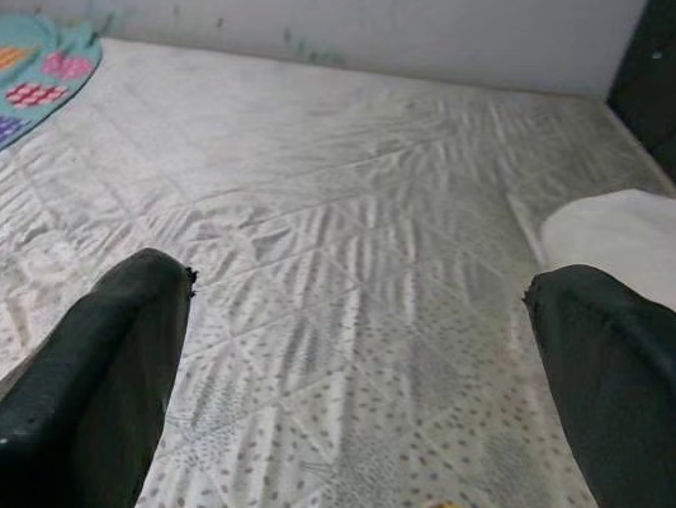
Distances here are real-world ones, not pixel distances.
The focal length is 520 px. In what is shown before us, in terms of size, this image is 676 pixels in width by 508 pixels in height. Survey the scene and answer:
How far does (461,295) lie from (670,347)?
62.0cm

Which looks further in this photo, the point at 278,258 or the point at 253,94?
the point at 253,94

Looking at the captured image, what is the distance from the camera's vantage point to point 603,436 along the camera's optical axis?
8.0cm

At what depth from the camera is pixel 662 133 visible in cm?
102.2

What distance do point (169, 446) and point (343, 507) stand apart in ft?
0.538

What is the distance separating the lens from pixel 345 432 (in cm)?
49.5

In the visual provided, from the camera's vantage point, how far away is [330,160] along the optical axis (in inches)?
36.50

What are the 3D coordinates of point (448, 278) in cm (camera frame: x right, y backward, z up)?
(14.8, -70.0, -3.3)

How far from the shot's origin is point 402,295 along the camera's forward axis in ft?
2.174

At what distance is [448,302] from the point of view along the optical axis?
2.174 ft

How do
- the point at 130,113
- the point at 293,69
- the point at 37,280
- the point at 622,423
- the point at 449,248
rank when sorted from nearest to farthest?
the point at 622,423 → the point at 37,280 → the point at 449,248 → the point at 130,113 → the point at 293,69

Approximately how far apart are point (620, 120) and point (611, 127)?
0.048 m

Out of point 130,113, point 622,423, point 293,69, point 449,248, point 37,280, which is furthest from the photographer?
point 293,69

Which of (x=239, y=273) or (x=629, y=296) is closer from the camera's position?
(x=629, y=296)

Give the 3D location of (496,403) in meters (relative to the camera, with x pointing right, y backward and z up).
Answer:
(0.166, -0.547, -0.156)

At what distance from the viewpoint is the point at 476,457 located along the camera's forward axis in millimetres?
491

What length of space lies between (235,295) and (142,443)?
0.559m

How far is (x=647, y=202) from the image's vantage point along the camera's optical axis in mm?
676

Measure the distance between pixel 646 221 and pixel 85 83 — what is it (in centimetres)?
107.8

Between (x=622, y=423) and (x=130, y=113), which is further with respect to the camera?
(x=130, y=113)

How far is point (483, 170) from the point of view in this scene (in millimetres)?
955

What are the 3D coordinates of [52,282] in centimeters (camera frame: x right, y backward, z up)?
(-34.6, -61.4, -3.5)

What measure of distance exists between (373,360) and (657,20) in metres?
1.014
